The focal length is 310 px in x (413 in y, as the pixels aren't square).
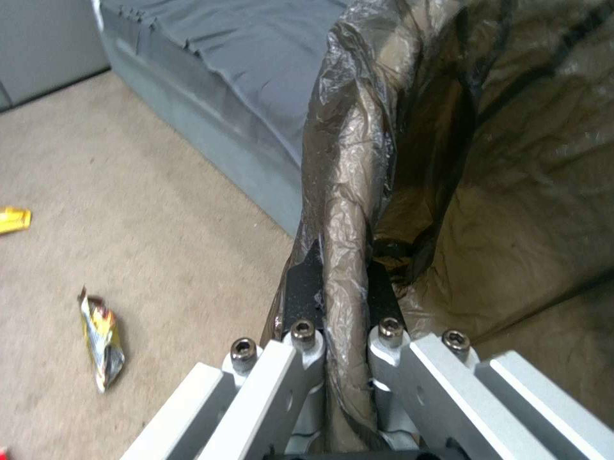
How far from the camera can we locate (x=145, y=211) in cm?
87.9

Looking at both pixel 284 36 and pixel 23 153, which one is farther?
pixel 23 153

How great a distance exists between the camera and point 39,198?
0.929 metres

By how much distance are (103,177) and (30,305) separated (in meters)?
0.368

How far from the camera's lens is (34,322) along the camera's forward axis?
2.270ft

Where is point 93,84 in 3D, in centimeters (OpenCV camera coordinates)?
(-94.1, -49.4, 135.4)

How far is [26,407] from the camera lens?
1.907ft

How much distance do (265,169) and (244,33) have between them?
0.259 meters

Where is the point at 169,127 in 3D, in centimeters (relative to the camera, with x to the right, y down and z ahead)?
(-49.4, -28.7, 111.8)

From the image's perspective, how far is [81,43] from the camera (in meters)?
1.194

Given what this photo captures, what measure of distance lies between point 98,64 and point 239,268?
1.042 metres

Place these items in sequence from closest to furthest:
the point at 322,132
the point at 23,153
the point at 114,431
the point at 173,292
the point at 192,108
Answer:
the point at 322,132
the point at 114,431
the point at 173,292
the point at 192,108
the point at 23,153

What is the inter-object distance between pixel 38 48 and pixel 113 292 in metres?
0.891

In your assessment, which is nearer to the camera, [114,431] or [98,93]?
[114,431]

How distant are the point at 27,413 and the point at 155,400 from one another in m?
0.243

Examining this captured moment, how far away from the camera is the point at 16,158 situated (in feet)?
3.439

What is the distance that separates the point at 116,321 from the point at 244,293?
0.280 metres

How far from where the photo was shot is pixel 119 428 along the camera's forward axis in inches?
21.57

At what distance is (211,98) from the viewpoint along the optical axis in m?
0.730

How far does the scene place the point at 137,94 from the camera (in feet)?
4.085

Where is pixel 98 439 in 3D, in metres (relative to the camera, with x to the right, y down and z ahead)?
(-0.365, 0.271, 0.538)

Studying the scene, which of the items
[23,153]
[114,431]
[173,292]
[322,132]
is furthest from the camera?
[23,153]

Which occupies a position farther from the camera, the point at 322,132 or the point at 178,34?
the point at 178,34
